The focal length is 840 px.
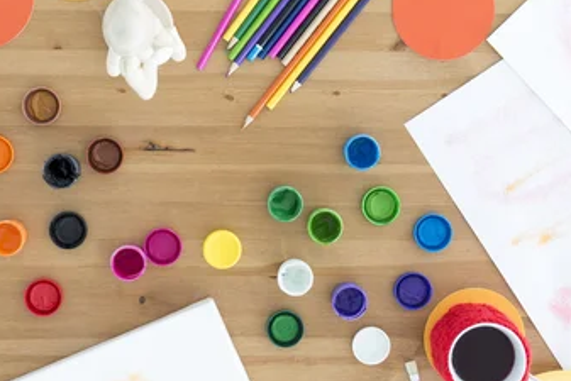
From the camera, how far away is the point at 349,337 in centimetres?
103

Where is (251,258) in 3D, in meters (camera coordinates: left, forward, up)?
(0.04, 1.02, -0.08)

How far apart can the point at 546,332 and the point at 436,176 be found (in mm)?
234

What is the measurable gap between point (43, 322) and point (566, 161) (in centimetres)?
66

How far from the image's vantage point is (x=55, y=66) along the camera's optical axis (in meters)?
0.99

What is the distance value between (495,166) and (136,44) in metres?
0.45

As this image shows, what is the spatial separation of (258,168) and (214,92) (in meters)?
0.10

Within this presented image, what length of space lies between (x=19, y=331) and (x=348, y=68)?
51 cm

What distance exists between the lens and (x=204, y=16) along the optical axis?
99 centimetres

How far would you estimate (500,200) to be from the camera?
102 centimetres

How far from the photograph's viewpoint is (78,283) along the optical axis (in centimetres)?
101

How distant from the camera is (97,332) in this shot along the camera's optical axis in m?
1.01

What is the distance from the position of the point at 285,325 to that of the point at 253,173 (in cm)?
19

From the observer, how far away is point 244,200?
1.01 meters

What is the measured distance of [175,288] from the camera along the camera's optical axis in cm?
101

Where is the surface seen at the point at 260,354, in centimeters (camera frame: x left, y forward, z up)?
(3, 102, -20)

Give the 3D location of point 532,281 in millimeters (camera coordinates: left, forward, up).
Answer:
(-299, 1024, -111)

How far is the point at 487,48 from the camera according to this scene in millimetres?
1016
